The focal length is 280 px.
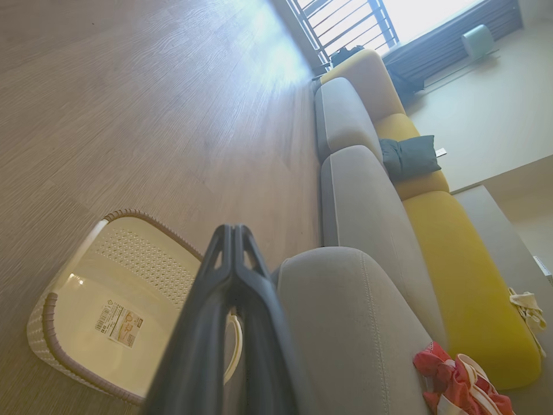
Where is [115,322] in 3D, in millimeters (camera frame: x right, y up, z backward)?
(-280, -201, -462)

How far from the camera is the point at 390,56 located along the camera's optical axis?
3.211 m

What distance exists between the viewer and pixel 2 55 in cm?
45.5

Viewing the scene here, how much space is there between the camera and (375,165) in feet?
5.496

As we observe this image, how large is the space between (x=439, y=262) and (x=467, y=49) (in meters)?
2.523

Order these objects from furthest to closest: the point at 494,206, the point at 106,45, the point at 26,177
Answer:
1. the point at 494,206
2. the point at 106,45
3. the point at 26,177

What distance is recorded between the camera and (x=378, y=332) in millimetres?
578

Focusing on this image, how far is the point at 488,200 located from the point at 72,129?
2.301 meters

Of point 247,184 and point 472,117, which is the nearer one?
point 247,184

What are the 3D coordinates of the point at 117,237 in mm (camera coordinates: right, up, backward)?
(-270, -51, -452)

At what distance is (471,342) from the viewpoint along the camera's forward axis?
1275 mm

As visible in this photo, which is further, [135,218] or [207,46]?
[207,46]

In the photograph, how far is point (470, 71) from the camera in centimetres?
297.2

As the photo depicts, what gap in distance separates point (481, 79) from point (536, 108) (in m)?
0.703

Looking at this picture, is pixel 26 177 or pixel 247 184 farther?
pixel 247 184

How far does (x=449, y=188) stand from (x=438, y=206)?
1.414 feet

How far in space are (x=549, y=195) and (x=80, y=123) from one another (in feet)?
8.891

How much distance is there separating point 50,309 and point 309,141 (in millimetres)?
1881

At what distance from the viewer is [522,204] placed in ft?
6.904

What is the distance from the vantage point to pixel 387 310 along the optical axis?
63.9 cm

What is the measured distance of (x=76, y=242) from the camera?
462mm

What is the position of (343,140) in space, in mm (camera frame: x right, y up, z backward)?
(435, 447, -1933)

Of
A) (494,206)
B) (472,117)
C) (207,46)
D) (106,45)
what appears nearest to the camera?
(106,45)
